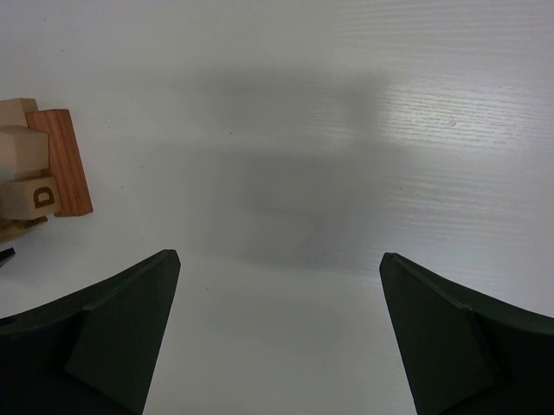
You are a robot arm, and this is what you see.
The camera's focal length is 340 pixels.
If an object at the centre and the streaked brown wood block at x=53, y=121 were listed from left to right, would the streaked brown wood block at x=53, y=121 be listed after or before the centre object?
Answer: before
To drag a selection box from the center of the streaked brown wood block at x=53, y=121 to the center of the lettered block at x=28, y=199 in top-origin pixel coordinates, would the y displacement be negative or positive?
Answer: positive
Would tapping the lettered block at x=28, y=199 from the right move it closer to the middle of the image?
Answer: no
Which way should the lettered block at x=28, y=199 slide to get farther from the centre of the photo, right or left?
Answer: left
